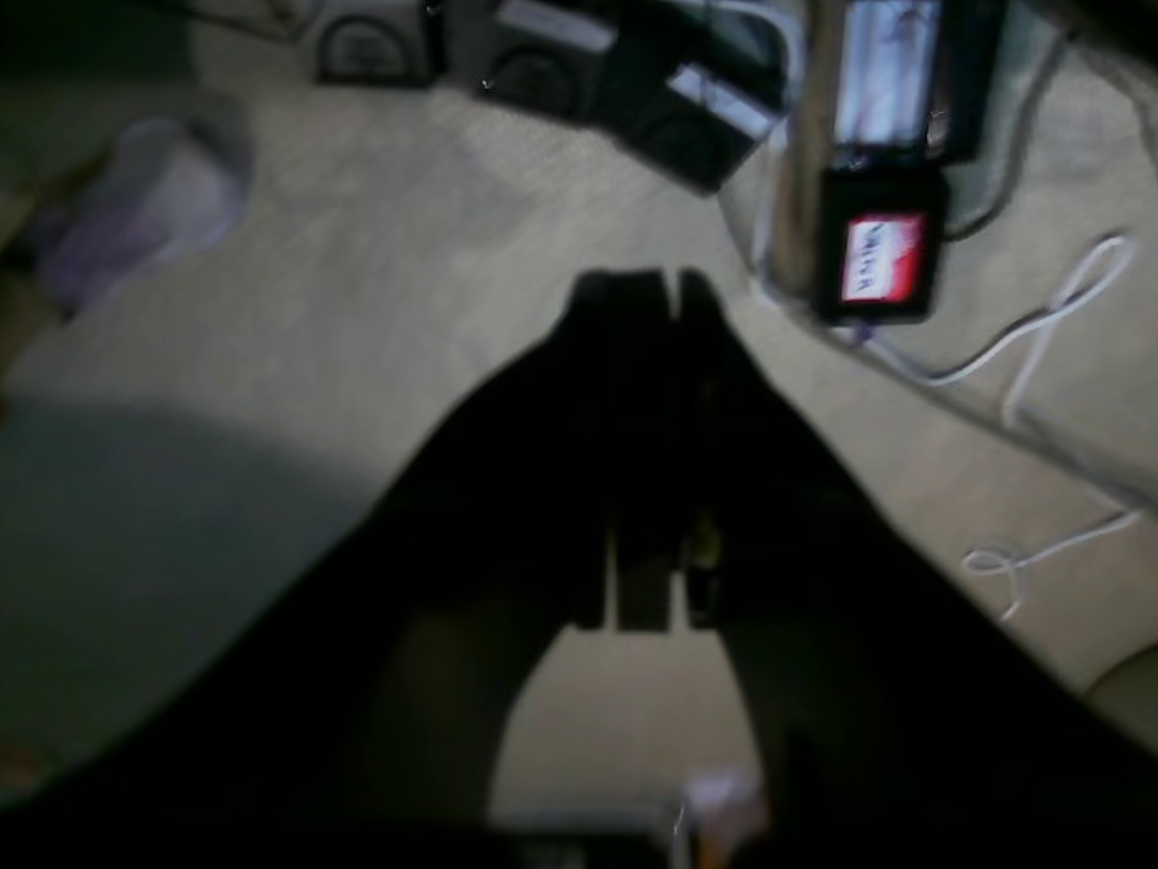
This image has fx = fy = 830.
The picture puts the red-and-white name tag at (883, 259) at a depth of 26.6 inches.
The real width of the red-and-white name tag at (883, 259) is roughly 2.5 inches.
